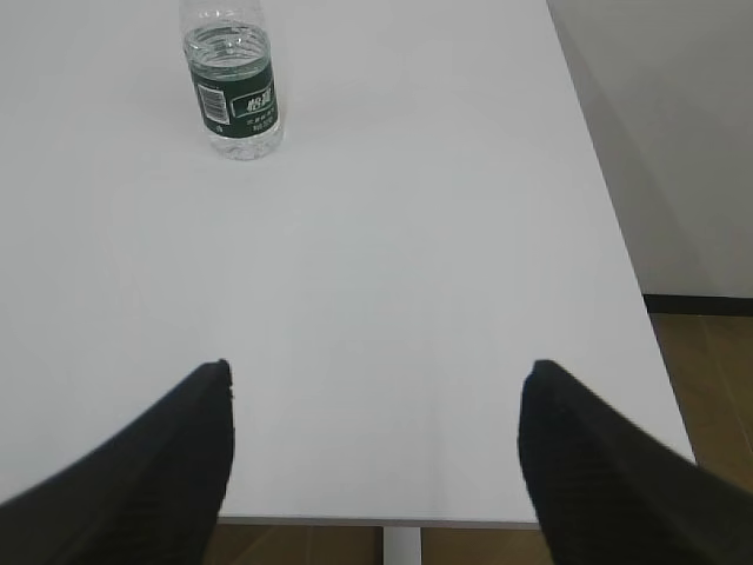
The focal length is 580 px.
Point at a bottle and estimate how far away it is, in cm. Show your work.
Location: (232, 80)
Edges: (192, 83), (273, 70)
Span in pixels = sqrt((273 - 192)^2 + (83 - 70)^2) = 82 px
Physical span: about 5.9 cm
Distance from the camera = focal length * physical span / span in pixels = 580 * 5.9 / 82 = 41.7 cm
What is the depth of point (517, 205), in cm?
45.0
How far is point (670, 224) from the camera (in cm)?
112.5
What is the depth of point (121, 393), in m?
0.34
